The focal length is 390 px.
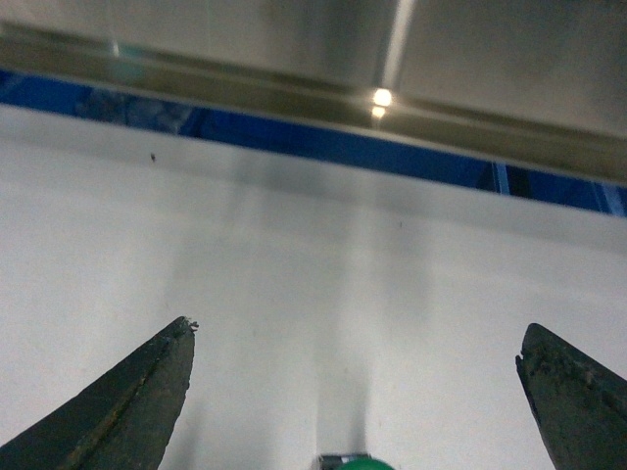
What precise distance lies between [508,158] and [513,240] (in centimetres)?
9.6

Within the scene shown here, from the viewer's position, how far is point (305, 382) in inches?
9.57

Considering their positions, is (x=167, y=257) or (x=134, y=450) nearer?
(x=134, y=450)

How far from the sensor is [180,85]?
0.782 ft

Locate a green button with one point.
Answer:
(359, 464)

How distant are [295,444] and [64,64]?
0.266 m

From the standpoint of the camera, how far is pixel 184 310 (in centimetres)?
26.1

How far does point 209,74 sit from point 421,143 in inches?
5.33

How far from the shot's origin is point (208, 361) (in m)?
0.245

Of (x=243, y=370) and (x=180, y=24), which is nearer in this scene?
(x=180, y=24)

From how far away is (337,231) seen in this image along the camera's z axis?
11.97 inches

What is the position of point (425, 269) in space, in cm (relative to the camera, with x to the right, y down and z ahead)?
(8.1, 2.0, 29.4)

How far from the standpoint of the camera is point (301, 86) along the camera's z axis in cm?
23.3

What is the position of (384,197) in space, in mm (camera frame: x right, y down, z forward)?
(55, -38, 325)

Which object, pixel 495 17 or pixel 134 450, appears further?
pixel 495 17

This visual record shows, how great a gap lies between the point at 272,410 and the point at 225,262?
0.106m

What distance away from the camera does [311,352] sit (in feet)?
0.832

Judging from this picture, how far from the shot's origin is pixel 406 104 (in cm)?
23.2
